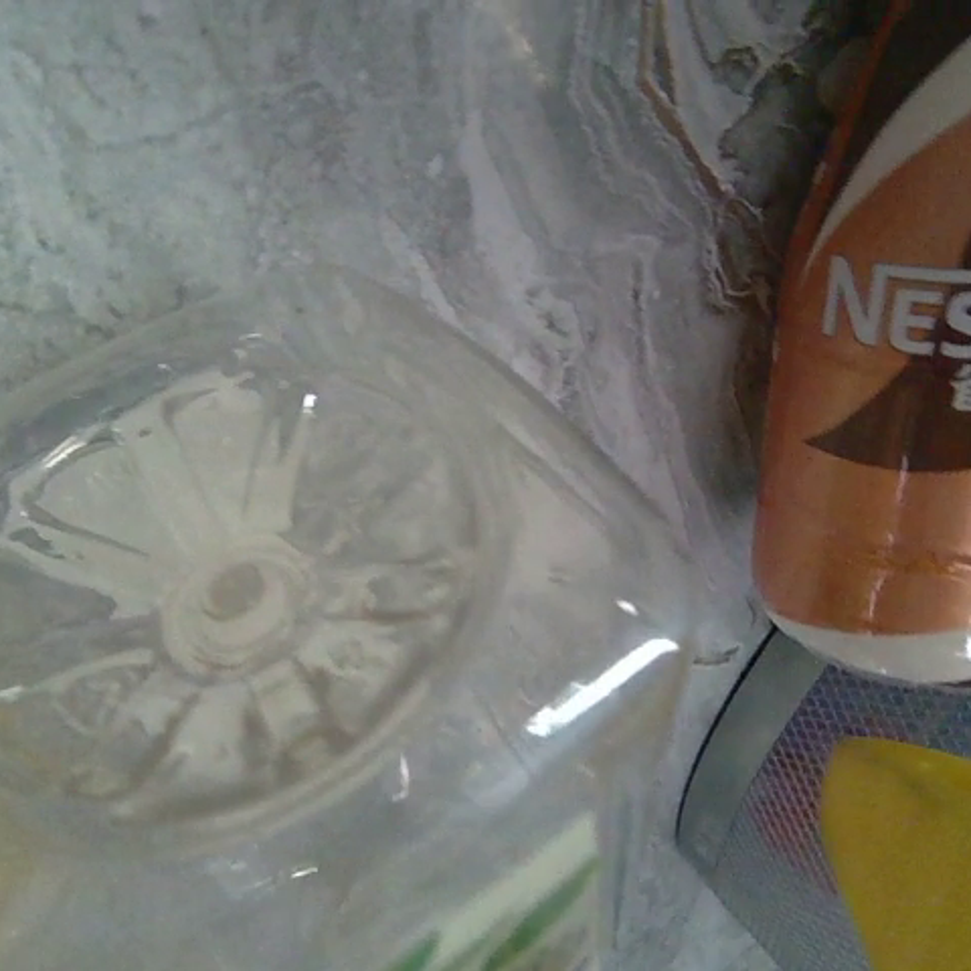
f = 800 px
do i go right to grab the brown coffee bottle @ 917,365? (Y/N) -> Y
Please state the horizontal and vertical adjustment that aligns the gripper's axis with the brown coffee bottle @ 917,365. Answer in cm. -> It's 7.4cm to the right and 3.7cm up in the gripper's frame.
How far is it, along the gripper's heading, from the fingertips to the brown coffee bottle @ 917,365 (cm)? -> 4.6cm in the pointing direction.
